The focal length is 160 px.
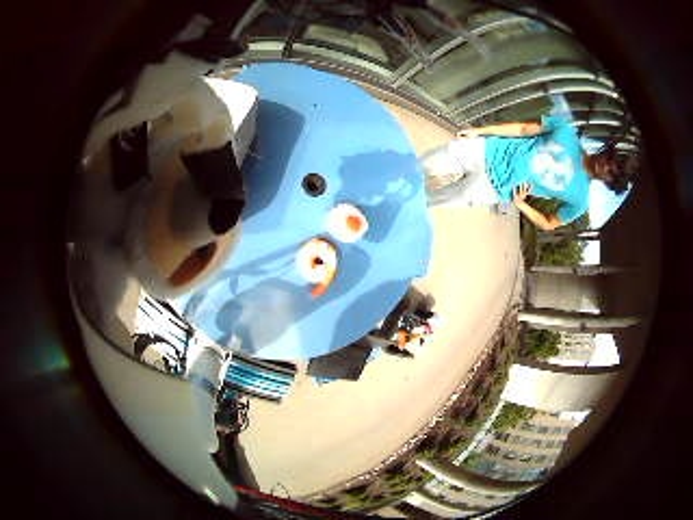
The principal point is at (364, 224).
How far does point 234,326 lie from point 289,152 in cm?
50.5

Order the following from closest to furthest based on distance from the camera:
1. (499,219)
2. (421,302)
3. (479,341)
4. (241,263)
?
(241,263), (421,302), (479,341), (499,219)

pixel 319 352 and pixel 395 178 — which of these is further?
pixel 395 178

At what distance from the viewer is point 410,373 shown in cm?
171.8

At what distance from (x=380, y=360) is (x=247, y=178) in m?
1.864

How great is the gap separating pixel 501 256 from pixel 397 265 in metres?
4.914

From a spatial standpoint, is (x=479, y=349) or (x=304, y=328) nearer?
(x=304, y=328)

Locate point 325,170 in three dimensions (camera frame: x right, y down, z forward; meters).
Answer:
(-0.110, -0.215, 0.472)

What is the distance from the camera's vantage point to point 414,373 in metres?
1.769

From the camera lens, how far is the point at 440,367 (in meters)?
2.131

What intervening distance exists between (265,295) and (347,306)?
25.4 centimetres

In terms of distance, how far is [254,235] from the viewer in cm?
37.1

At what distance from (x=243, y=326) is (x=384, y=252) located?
19.73 inches

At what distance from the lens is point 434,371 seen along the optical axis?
6.662 feet

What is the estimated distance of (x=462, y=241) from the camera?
2.309 metres

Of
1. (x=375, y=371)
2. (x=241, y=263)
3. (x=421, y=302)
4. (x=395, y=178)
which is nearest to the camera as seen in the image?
(x=241, y=263)

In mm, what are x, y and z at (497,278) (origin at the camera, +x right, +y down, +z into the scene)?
(3625, 1023, 3484)

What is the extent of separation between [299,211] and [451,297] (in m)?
2.458

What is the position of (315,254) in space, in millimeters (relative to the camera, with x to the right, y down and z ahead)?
(-120, 38, 414)

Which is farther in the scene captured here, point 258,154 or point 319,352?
point 319,352

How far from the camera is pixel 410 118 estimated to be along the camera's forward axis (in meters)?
1.785

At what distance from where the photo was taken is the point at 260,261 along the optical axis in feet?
1.244

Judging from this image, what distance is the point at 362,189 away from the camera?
53.9cm
